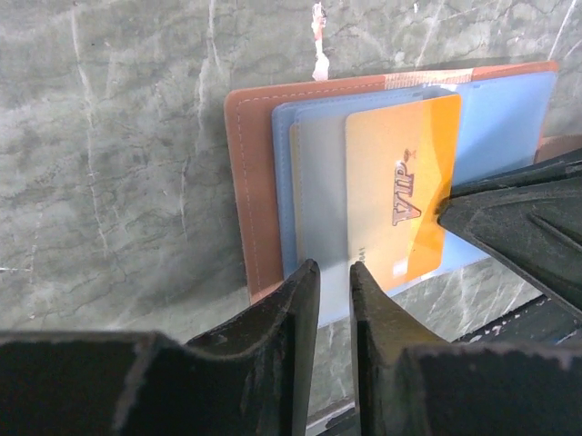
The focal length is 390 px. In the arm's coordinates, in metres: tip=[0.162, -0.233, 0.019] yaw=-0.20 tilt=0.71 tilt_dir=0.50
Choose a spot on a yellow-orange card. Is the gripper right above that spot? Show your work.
Yellow-orange card: pixel (399, 136)
Going straight down, the gripper lands at: (326, 260)
Offset right in the image ≈ 0.029 m
Offset up in the image ≈ 0.046 m
Image right, in the arm's axes = (cos(yaw), sin(yaw)) = (cos(-0.20), sin(-0.20)) = (0.980, -0.199)
Image up, in the arm's axes = (-sin(yaw), cos(yaw)) = (0.199, 0.980)
Move = offset right × image right + offset up × image up = 0.029 × (0.980, -0.199) + 0.046 × (0.199, 0.980) = (0.038, 0.039) m
Target = tip + move = (0.162, -0.233) + (0.038, 0.039) = (0.200, -0.194) m
Length of the move = √(0.038² + 0.039²) = 0.054 m
Lined up (within 0.02 m)? 0.054 ≥ 0.02, so no
